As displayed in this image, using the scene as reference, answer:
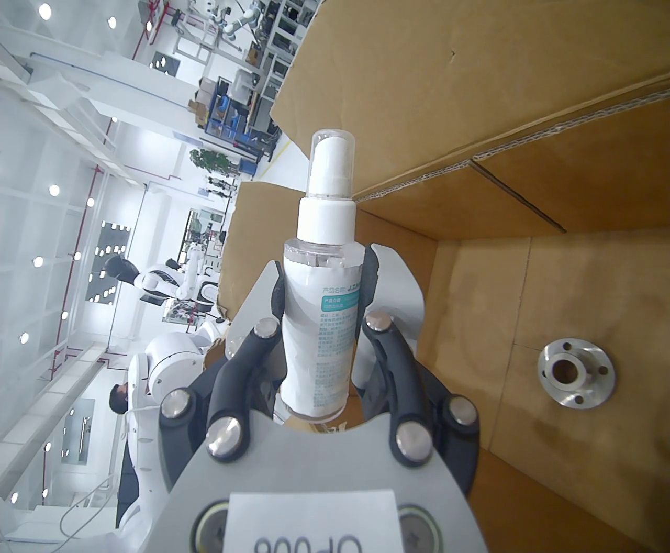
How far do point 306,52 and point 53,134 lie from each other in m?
7.86

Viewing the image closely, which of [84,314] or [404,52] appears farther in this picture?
[84,314]

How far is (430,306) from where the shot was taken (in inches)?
13.05

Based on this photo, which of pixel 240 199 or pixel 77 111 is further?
pixel 77 111

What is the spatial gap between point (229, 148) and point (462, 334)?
21.702 ft

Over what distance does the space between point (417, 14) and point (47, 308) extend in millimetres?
8799

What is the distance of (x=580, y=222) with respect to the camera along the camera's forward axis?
185mm

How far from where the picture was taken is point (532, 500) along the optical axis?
174mm

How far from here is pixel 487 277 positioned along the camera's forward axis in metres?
0.27

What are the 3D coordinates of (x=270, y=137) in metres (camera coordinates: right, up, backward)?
(-1.025, 2.741, -5.035)

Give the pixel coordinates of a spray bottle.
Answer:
(319, 335)

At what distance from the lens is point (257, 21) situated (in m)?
3.96

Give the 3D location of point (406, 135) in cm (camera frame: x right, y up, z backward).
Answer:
(5.9, 9.5, -16.8)

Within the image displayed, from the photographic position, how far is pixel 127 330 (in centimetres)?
677.7

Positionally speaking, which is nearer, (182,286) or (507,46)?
(507,46)

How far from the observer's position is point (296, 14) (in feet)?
13.46

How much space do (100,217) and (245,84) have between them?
5201 millimetres

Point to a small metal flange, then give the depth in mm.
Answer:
(575, 373), 179 mm

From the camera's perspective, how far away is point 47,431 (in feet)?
15.17
